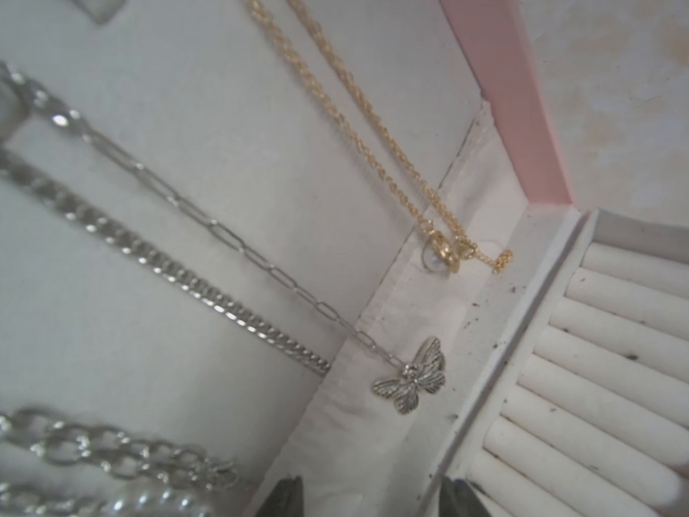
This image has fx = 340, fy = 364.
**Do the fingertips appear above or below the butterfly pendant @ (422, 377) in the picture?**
below

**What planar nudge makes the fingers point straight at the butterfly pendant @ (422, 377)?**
right by 2.2 centimetres and up by 0.7 centimetres

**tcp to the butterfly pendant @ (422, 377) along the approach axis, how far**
3.4 centimetres

